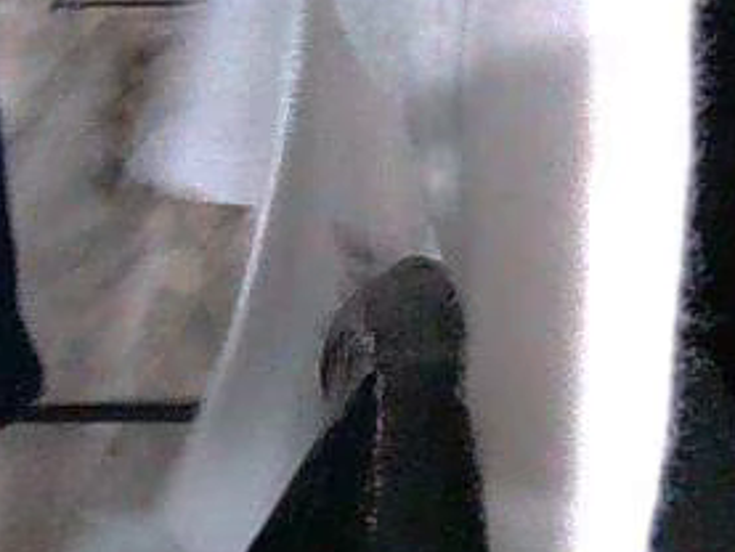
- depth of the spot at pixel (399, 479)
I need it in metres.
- 0.065 m
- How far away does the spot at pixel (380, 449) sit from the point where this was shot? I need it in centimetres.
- 6.7 cm
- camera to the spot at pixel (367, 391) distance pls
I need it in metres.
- 0.073 m
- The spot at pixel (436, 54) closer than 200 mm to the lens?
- yep
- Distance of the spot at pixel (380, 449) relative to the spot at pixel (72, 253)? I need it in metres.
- 0.998 m
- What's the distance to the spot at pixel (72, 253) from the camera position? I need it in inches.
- 40.3 in
